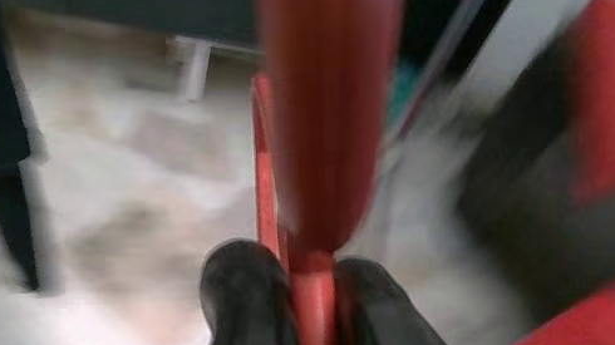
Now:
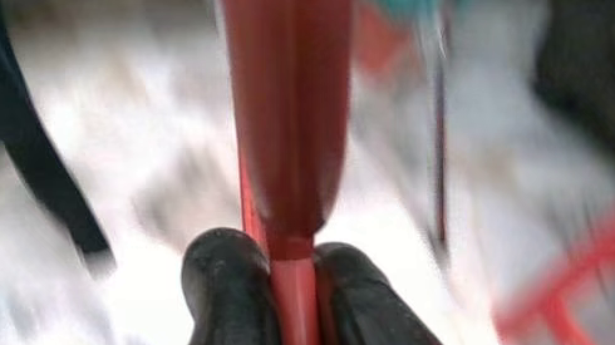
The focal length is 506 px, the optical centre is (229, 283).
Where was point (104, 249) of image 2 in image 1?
[34, 286]
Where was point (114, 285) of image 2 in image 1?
[34, 324]
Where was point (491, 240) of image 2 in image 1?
hidden
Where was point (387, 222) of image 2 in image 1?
hidden
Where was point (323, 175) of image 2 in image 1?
on the gripper
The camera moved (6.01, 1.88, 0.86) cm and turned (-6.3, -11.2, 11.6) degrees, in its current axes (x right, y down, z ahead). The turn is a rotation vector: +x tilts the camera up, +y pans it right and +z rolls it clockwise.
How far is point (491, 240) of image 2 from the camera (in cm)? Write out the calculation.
Same point in image 1: hidden, so can't triangulate
Depth by eye ≈ 100.0 cm
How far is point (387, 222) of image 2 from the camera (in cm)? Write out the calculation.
Same point in image 1: hidden, so can't triangulate
Depth by eye ≈ 104.1 cm
